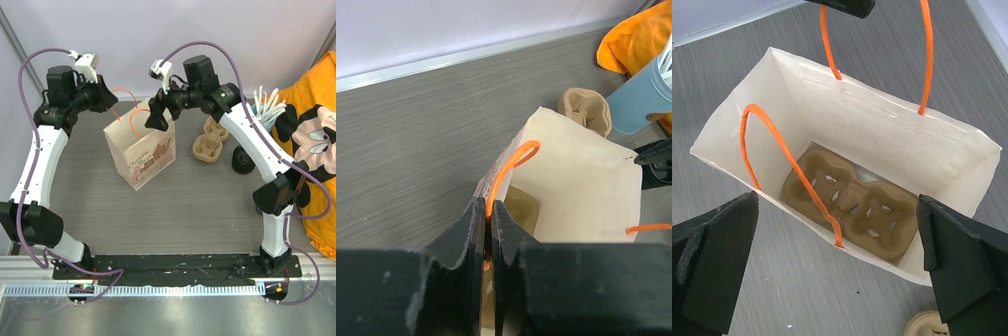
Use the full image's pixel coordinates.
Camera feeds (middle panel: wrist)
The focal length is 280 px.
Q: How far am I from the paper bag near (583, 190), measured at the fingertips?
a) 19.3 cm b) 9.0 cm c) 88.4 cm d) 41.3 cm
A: a)
